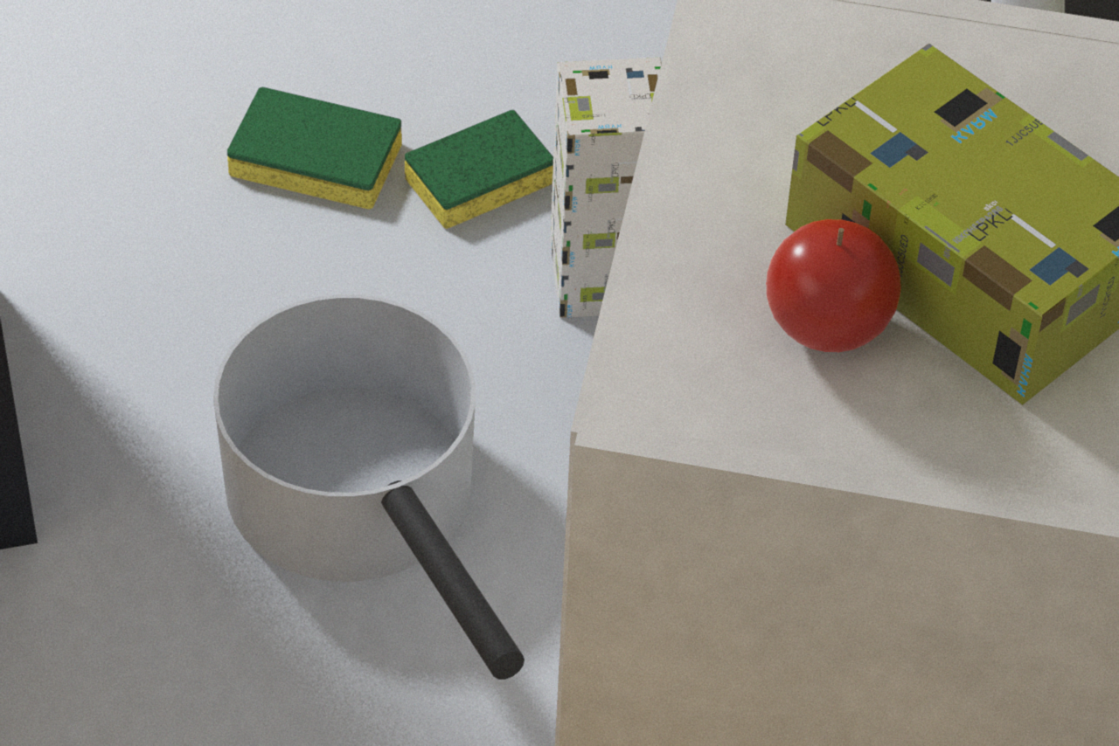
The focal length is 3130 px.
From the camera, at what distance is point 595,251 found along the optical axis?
2.149 m

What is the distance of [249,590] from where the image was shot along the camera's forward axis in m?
2.042

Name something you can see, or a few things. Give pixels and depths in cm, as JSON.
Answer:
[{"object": "box", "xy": [594, 170], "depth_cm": 208.7}]

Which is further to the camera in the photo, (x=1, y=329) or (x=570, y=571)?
(x=1, y=329)

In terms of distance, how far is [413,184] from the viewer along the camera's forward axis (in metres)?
2.268

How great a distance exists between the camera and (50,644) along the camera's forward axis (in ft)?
6.596

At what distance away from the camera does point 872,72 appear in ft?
5.439

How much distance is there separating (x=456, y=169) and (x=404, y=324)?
20.2 centimetres

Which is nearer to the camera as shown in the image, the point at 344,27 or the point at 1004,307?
the point at 1004,307

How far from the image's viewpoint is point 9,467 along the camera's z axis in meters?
1.996

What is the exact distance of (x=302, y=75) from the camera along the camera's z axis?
7.702 ft

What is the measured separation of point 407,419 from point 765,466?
0.679m

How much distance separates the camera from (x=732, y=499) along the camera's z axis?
149.8cm

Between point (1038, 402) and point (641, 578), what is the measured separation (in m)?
0.215

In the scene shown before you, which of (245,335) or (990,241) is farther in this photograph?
(245,335)

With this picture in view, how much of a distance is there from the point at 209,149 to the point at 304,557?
397 mm

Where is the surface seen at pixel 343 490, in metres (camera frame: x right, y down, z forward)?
(-0.145, 0.079, 2.092)

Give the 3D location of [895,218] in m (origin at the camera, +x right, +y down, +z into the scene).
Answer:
(0.162, -0.074, 1.509)
